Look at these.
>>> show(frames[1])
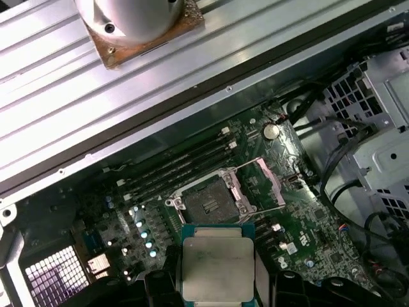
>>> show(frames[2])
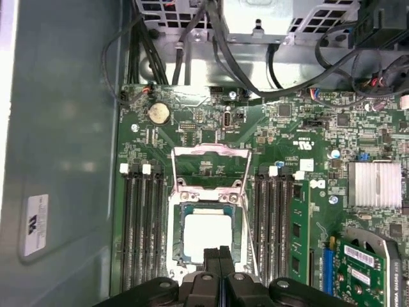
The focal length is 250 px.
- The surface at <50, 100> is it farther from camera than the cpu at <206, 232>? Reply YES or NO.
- NO
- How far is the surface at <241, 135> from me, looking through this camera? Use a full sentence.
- The surface at <241, 135> sits 0.248 meters from the camera.
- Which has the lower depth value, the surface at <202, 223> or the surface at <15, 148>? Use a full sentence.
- Between the surface at <202, 223> and the surface at <15, 148>, the one that comes first in depth is the surface at <15, 148>.
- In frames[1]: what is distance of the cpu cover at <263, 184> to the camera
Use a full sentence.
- Relative to the camera, the cpu cover at <263, 184> sits at a depth of 0.329 meters.
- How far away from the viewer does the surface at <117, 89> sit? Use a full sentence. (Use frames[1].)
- The surface at <117, 89> appears at a camera distance of 0.360 meters.
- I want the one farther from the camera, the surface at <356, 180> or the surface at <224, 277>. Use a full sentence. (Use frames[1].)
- Of the surface at <356, 180> and the surface at <224, 277>, the one sitting further away is the surface at <356, 180>.
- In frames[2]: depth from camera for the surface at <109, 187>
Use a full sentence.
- As far as I can tell, the surface at <109, 187> is 0.236 meters from the camera.
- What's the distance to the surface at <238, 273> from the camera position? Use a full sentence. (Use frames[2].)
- Along the camera's viewing axis, the surface at <238, 273> is 0.113 meters out.
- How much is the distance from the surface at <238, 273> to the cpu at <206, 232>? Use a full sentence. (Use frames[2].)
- Taking depth into account, the surface at <238, 273> and the cpu at <206, 232> are 0.121 meters apart.
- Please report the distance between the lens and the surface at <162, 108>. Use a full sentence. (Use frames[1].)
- Along the camera's viewing axis, the surface at <162, 108> is 0.185 meters out.
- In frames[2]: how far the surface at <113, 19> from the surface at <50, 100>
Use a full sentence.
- The segment joining the surface at <113, 19> and the surface at <50, 100> has a length of 0.135 meters.
